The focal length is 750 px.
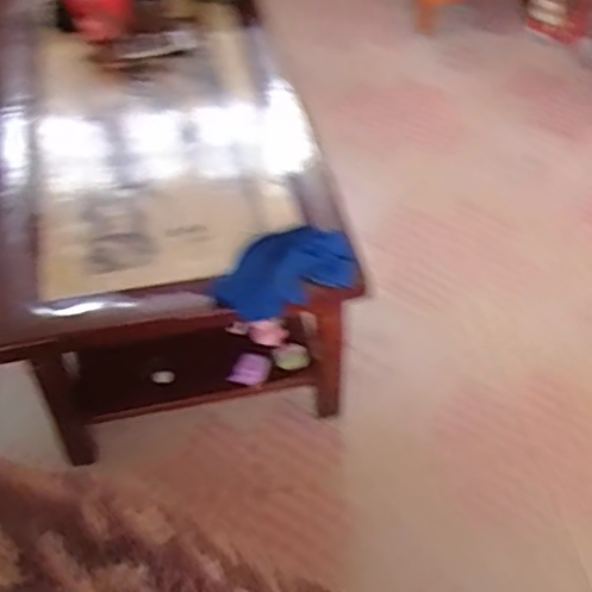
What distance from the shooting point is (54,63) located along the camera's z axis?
59.59 inches

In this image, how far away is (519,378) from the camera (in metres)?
1.666

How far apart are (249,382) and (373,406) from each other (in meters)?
0.271

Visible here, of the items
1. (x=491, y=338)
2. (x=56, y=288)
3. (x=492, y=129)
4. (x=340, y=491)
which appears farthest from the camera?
(x=492, y=129)

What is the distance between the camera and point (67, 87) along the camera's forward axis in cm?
150.3

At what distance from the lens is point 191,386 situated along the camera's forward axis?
4.895ft

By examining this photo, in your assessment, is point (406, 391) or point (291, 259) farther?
point (406, 391)

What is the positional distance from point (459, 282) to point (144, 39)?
919 mm

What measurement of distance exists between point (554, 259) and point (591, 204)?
0.685ft

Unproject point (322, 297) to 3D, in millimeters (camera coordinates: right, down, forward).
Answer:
(43, 2, 1240)

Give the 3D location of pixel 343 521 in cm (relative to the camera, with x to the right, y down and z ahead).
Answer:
(9.3, 43.9, 147.8)

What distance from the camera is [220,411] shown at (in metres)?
1.562

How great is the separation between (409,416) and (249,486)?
1.171ft

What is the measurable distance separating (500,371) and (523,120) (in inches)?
34.13

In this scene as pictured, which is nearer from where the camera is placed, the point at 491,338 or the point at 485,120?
the point at 491,338

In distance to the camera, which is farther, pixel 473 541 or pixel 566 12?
pixel 566 12

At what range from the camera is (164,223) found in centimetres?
130.6

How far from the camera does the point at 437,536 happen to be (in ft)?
4.727

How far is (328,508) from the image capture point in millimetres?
1490

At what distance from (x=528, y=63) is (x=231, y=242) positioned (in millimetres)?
1378

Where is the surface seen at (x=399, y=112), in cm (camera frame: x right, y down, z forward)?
(31.4, -55.5, 226.8)

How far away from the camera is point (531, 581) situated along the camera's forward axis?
1.394 m

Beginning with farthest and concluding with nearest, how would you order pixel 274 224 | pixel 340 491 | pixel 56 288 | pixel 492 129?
pixel 492 129
pixel 340 491
pixel 274 224
pixel 56 288
